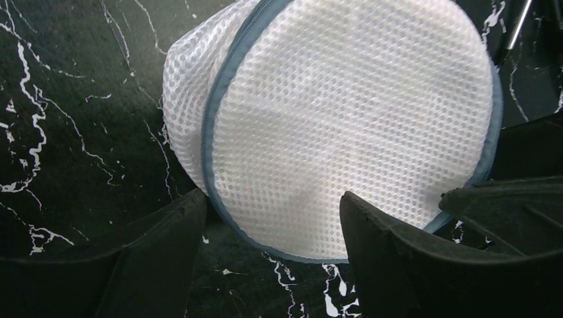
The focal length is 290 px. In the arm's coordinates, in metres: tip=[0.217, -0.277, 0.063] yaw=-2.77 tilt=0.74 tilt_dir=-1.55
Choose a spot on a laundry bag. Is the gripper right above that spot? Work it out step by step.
Laundry bag: at (333, 94)
Spot straight below the gripper: (271, 195)
Offset right in the picture ≈ 0.029 m
Offset up in the picture ≈ 0.051 m
Picture right, in the arm's axes = (cos(yaw), sin(yaw)) = (cos(-2.77), sin(-2.77)) = (-0.932, -0.363)
Picture up, in the arm's axes = (-sin(yaw), cos(yaw)) = (0.363, -0.932)
Move = offset right × picture right + offset up × picture up = 0.029 × (-0.932, -0.363) + 0.051 × (0.363, -0.932) = (-0.009, -0.058) m
Goal = tip + move = (0.217, -0.277) + (-0.009, -0.058) = (0.208, -0.335) m
Length of the move = √((-0.009)² + (-0.058)²) = 0.059 m
Lined up (within 0.02 m)? 0.059 ≥ 0.02, so no
